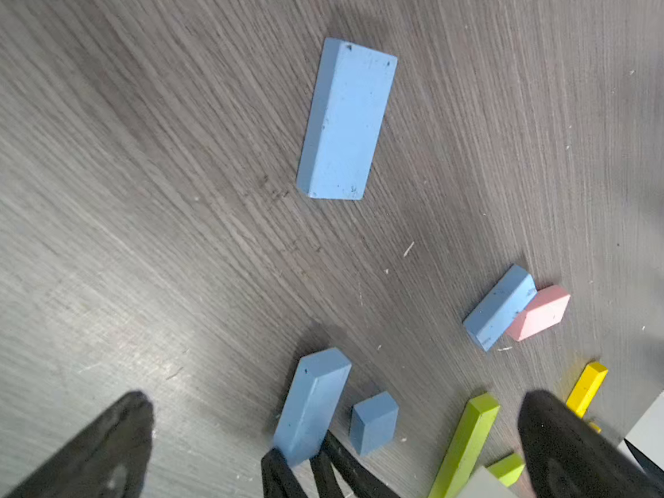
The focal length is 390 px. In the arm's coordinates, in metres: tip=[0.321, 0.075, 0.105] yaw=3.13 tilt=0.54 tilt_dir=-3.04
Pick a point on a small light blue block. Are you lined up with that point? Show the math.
Small light blue block: at (321, 377)
Going straight down, the gripper lands at: (220, 245)
Error right in the image ~ 0.037 m
Error up in the image ~ -0.072 m
Image right, in the arm's axes = (cos(yaw), sin(yaw)) = (cos(3.13), sin(3.13)) = (-1.000, 0.012)
Image up, in the arm's axes = (-sin(yaw), cos(yaw)) = (-0.012, -1.000)
Move = error right * image right + error up * image up = 0.037 * (-1.000, 0.012) + (-0.072) * (-0.012, -1.000) = (-0.036, 0.072) m
Goal = tip + move = (0.321, 0.075) + (-0.036, 0.072) = (0.285, 0.147) m
Distance to move = sqrt((-0.036)**2 + 0.072**2) = 0.080 m
Lined up (within 0.02 m)? 0.080 >= 0.02, so no
